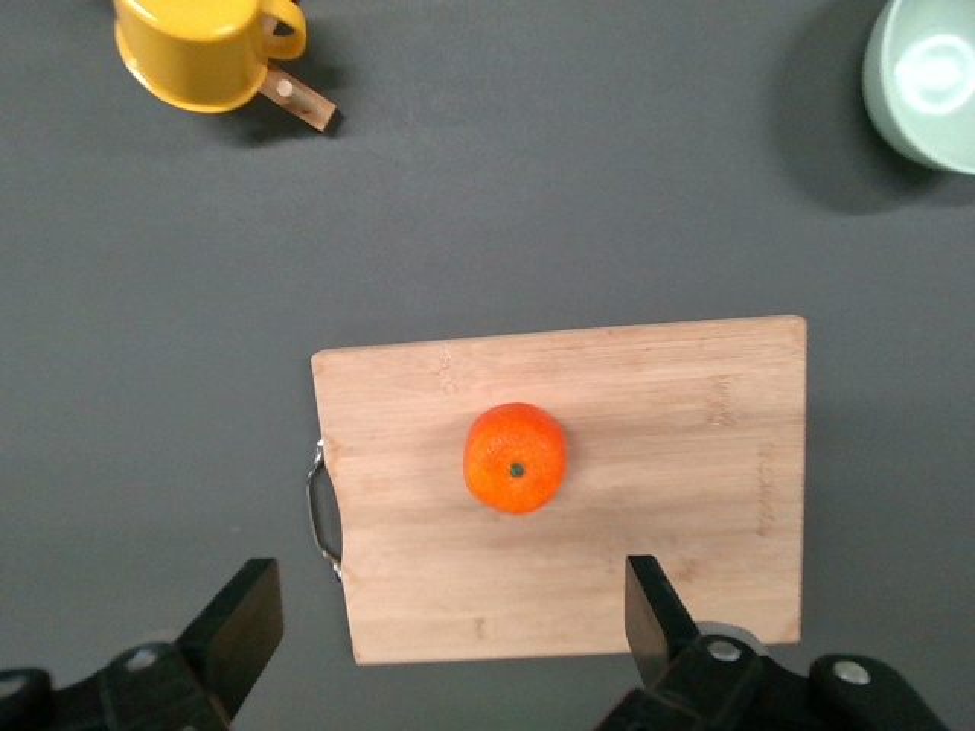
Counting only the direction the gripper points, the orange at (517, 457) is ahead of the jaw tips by 188 millimetres.
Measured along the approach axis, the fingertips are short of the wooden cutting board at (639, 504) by 244 millimetres.
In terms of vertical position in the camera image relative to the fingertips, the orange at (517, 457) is further up.
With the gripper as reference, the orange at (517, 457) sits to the right.
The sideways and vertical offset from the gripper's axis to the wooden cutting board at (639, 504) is 112 millimetres right and 52 millimetres down.
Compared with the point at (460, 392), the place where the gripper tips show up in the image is lower.
